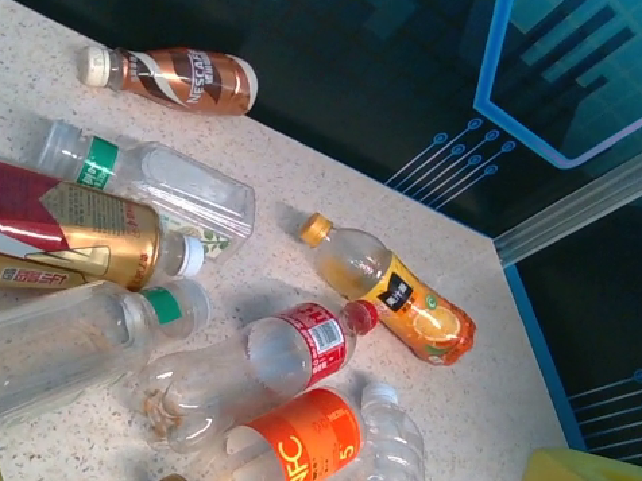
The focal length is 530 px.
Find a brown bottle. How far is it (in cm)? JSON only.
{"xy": [178, 80], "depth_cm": 47.1}
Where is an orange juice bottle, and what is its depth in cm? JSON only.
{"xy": [401, 295], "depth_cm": 50.0}
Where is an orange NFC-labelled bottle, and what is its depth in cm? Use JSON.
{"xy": [279, 464], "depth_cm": 32.0}
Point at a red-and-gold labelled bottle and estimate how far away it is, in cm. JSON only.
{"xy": [37, 235], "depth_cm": 29.2}
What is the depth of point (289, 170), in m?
0.583
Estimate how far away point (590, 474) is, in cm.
7.7
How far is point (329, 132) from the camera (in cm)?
64.0
